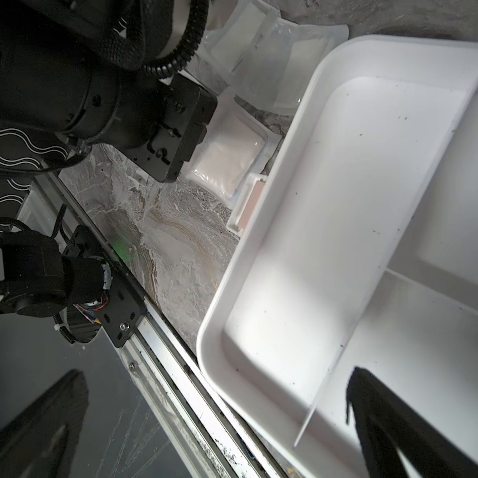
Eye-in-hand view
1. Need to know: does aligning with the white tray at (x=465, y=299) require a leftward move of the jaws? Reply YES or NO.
NO.
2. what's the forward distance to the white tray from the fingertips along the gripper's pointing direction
0.047m.
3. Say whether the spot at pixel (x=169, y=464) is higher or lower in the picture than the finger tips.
Lower.
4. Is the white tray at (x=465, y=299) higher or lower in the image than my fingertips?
Higher.
